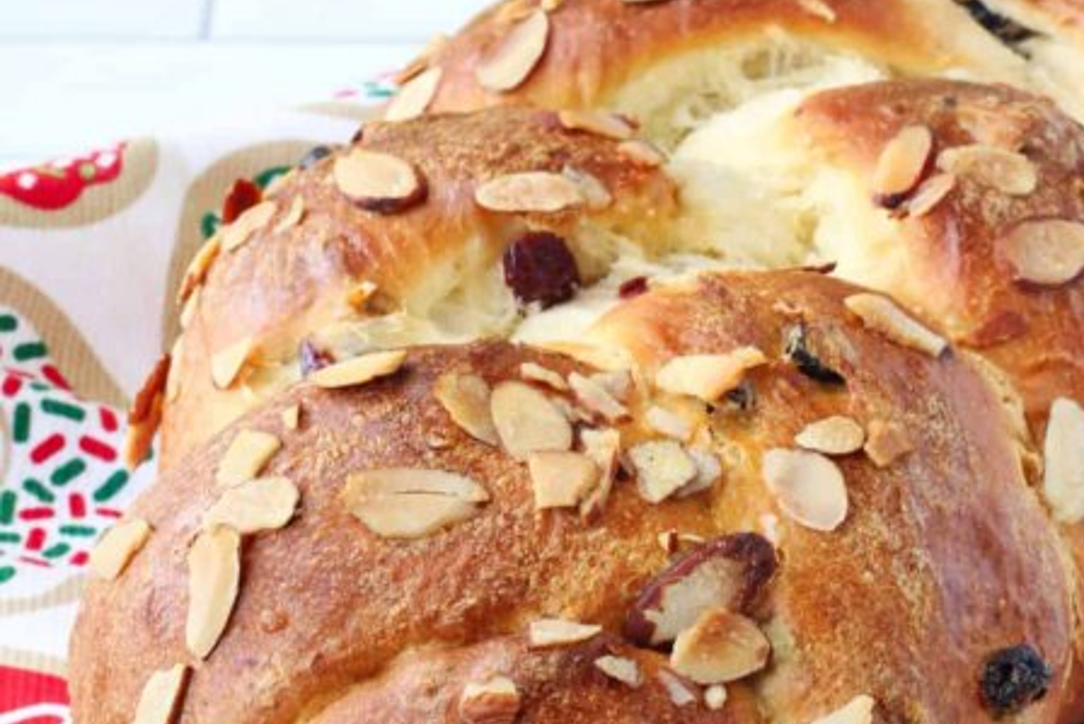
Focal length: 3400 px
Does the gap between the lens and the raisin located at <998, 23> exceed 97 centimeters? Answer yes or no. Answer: no
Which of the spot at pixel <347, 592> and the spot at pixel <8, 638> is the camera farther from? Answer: spot at pixel <8, 638>
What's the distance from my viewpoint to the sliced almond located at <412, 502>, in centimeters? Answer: 49.6
